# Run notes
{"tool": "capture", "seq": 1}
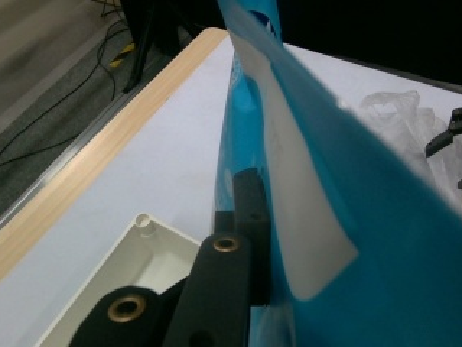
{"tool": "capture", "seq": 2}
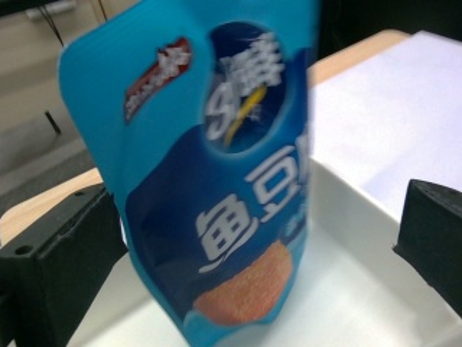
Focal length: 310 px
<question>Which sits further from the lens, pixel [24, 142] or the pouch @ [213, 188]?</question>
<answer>Pixel [24, 142]</answer>
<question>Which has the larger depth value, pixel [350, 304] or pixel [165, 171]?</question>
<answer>Pixel [350, 304]</answer>
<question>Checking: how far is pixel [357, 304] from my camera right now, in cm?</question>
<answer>27.6 centimetres</answer>
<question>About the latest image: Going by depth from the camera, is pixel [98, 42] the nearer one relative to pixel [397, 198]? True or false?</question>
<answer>True</answer>
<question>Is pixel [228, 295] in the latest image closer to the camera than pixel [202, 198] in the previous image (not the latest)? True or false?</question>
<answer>True</answer>
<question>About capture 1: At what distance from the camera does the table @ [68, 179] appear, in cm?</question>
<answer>50.1 centimetres</answer>
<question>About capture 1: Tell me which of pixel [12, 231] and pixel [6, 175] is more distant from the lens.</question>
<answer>Pixel [6, 175]</answer>
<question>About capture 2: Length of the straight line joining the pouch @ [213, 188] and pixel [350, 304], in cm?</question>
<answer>20.3 centimetres</answer>
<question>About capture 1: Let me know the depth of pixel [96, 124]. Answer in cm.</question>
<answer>144.7 centimetres</answer>
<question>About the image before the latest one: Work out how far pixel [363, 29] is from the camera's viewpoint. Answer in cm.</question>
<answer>127.3 centimetres</answer>
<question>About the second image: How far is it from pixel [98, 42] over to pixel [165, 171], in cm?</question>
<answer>5.2 centimetres</answer>
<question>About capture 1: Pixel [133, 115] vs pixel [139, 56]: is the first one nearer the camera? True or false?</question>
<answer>True</answer>
